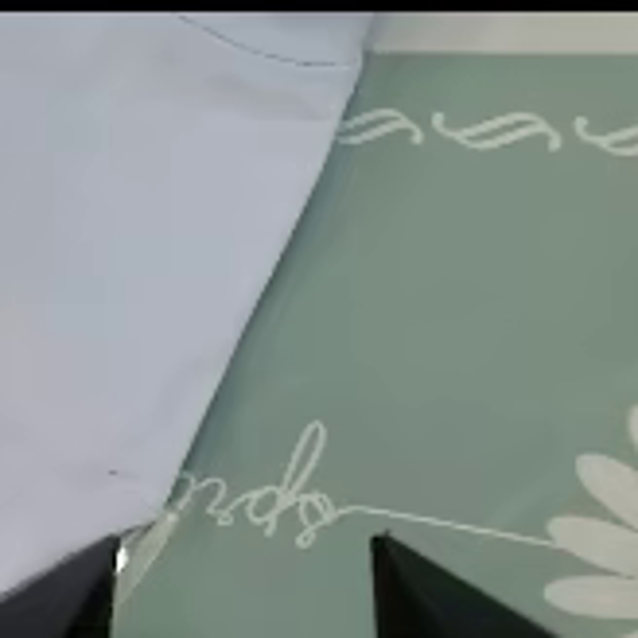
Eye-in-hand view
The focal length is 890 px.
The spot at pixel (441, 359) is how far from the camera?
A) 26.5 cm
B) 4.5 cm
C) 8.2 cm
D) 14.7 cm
A
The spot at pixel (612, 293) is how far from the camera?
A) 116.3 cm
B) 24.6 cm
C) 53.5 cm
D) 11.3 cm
B
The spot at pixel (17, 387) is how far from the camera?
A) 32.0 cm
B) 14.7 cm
A
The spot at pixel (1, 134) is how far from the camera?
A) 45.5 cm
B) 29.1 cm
B
